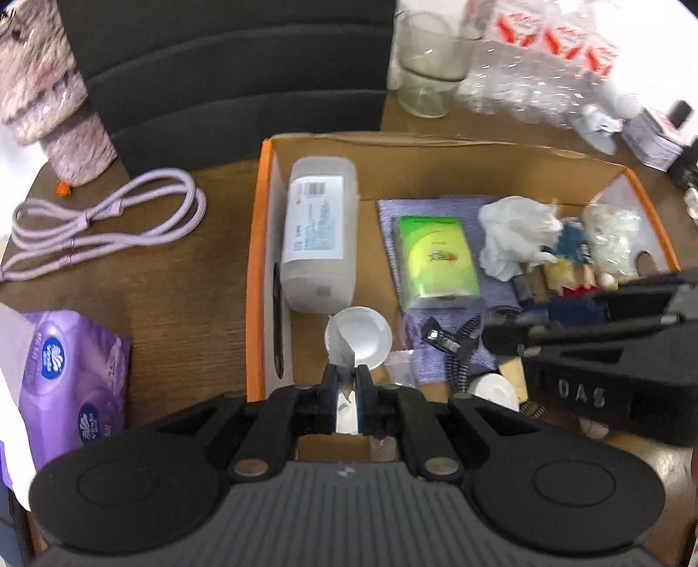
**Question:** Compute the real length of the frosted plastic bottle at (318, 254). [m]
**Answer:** I'd say 0.098 m.

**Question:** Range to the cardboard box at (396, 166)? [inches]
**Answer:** Maybe 8.7 in.

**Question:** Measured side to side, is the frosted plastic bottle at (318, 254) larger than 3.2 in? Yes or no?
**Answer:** no

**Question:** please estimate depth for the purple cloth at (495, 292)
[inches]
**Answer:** About 8.7 in.

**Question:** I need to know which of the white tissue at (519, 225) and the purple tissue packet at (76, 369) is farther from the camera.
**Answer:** I think the white tissue.

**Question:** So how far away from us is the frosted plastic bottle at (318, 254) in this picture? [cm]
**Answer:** The depth is 16.6 cm.

